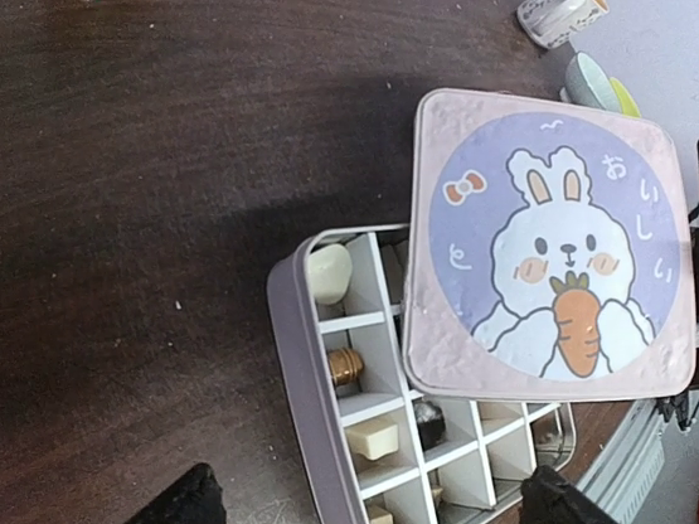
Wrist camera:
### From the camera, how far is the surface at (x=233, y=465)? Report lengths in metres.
~0.206 metres

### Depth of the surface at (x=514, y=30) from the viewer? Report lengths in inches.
~20.4 inches

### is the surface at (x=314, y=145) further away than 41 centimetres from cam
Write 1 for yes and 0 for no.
0

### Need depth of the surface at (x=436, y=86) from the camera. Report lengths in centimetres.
~37.8 centimetres

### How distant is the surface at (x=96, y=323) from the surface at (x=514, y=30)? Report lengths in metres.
~0.611 metres

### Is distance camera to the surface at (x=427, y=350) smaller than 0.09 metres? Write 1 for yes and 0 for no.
0

